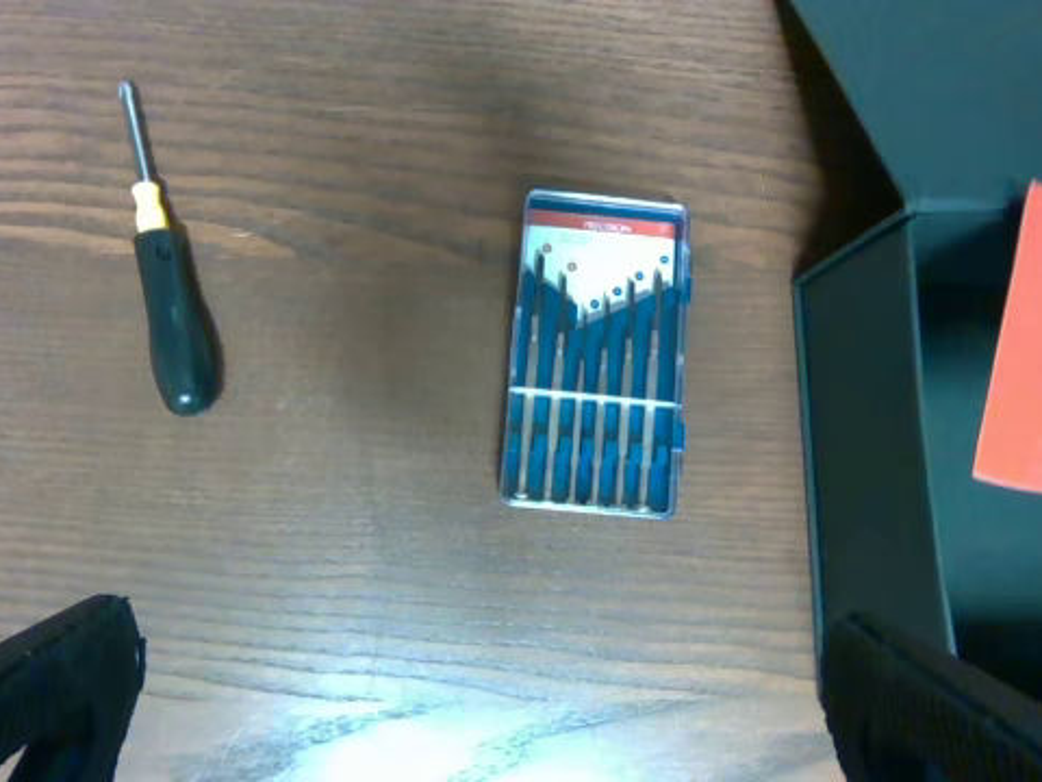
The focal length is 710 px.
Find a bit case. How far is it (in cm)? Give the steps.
Position in the image: (604, 283)
Opposite edges: (587, 510), (613, 198)
Span in pixels = √((613 − 587)² + (510 − 198)²) = 313 px
True span ≈ 13.4 cm
Depth = focal length × true span / span in pixels = 710 × 13.4 / 313 = 30.4 cm
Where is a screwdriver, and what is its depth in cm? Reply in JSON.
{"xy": [181, 324], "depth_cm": 27.7}
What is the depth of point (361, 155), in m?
0.309
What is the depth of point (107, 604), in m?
0.089
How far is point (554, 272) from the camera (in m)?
0.301
